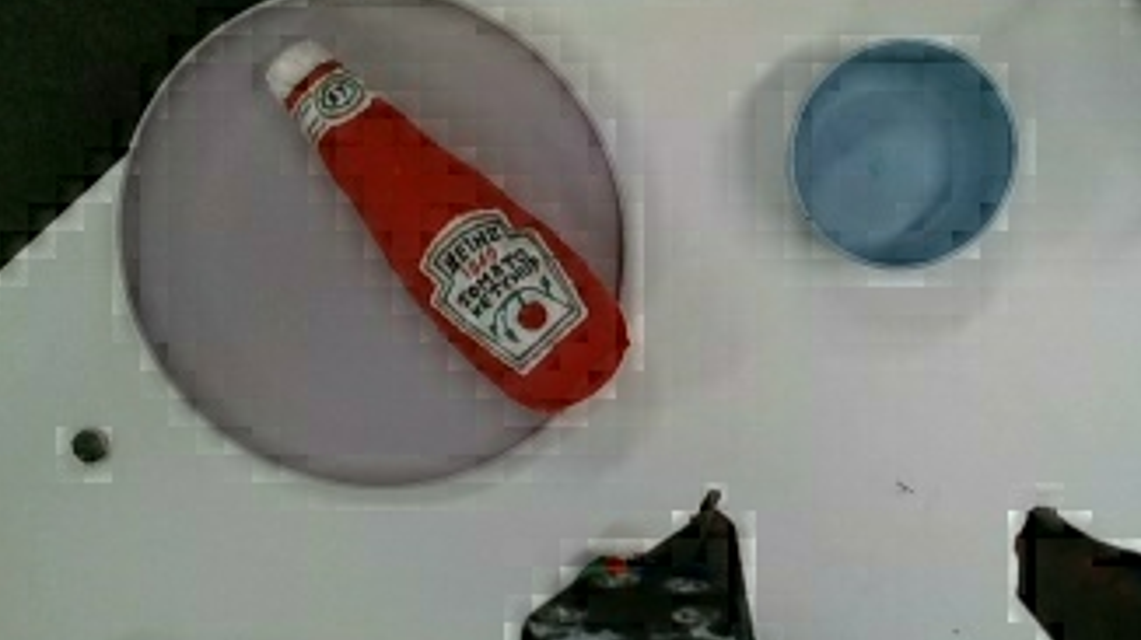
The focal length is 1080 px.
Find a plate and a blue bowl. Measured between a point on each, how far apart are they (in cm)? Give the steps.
Plate: pixel (232, 337), depth ≈ 55.0 cm
Blue bowl: pixel (904, 152), depth ≈ 55.2 cm
Offset in the image plane ≈ 35.5 cm
Depth offset = 55.2 − 55.0 = 0.2 cm
Total distance = √(offset in the image plane² + depth offset²) = √(35.5² + 0.2²) = 35.5 cm
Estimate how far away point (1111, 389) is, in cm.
55.8
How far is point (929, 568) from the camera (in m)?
0.55
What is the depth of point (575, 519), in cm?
55.4
